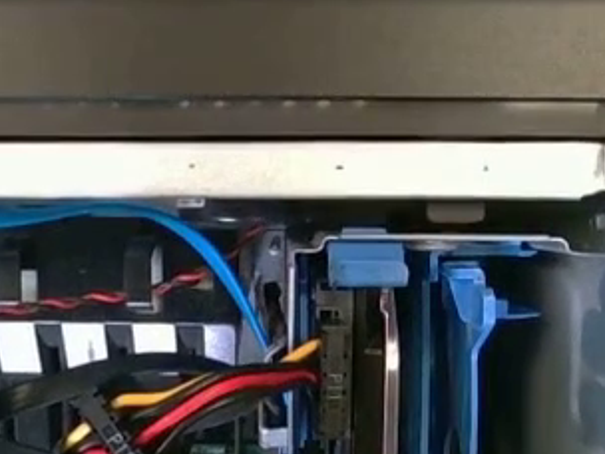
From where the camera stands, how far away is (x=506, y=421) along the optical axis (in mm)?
229

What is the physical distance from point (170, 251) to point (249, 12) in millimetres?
85

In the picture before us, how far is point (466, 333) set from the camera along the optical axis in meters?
0.194

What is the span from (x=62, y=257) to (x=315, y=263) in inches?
3.12

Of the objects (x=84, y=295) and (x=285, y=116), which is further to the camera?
(x=84, y=295)

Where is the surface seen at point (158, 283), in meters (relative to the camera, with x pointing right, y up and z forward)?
(-0.040, -0.016, 0.216)

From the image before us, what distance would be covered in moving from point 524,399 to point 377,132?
0.104 m

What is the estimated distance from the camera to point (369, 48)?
15.2 centimetres

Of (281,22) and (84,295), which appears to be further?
(84,295)

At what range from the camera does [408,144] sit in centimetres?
15.3

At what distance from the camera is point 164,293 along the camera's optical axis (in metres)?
0.218

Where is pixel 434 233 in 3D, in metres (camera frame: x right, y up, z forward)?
(0.028, -0.002, 0.169)

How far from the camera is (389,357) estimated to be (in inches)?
6.90

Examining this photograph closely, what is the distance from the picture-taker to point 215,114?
0.151m

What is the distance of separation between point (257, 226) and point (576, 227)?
0.076 m

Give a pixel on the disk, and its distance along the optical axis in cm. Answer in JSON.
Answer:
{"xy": [383, 401], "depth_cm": 17.3}

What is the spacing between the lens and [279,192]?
15.2 cm
